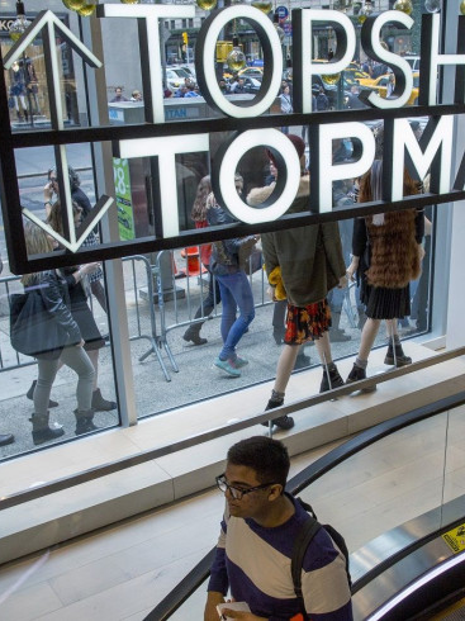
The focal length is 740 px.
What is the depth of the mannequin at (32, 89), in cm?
388.5
